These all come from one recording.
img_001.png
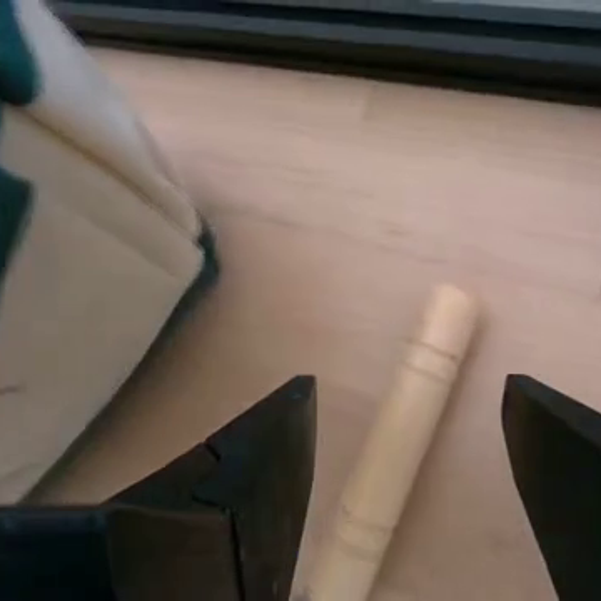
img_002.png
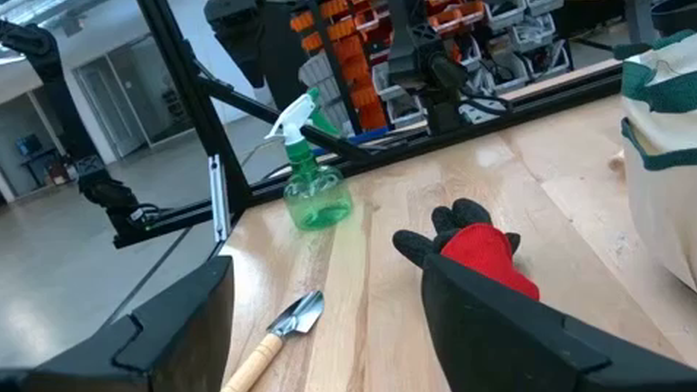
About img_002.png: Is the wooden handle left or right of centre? left
